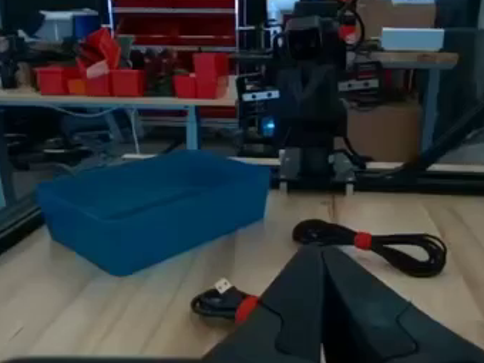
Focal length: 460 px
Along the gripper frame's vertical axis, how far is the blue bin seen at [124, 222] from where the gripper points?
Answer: down by 0.132 meters
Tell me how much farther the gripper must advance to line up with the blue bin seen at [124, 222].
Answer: 0.336 meters
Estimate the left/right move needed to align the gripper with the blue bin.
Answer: left by 0.174 meters
